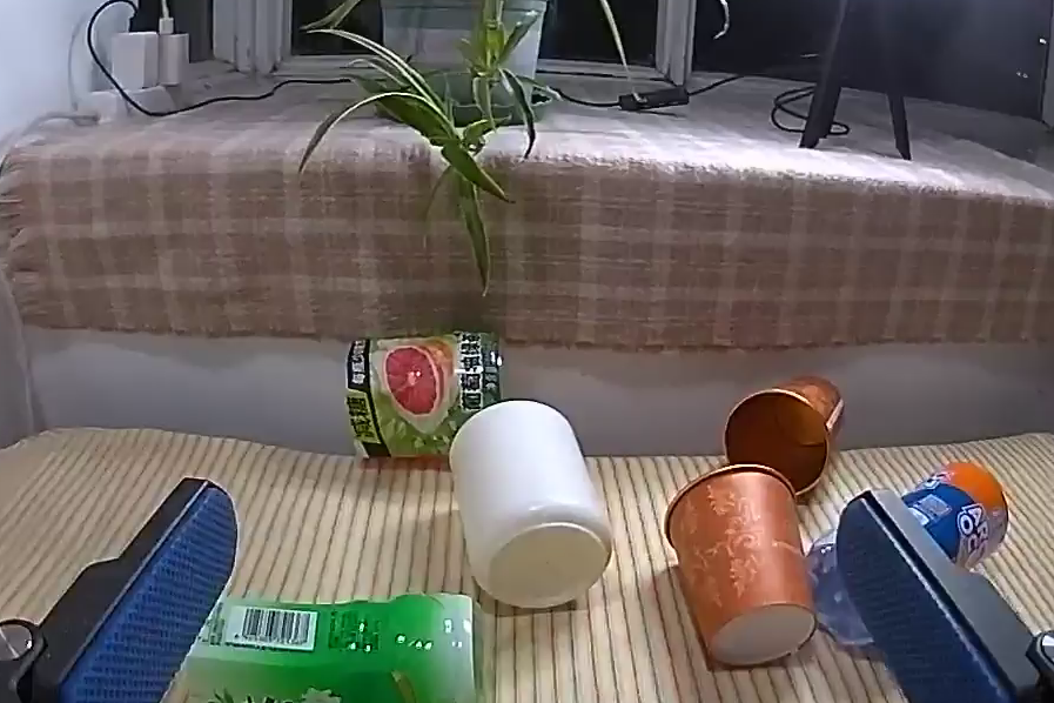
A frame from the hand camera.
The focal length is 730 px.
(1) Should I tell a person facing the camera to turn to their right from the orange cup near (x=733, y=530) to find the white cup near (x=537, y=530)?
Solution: yes
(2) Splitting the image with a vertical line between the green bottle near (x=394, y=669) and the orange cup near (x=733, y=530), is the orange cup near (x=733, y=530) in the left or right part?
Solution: right
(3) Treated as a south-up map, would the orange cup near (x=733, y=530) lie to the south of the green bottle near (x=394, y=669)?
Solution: yes
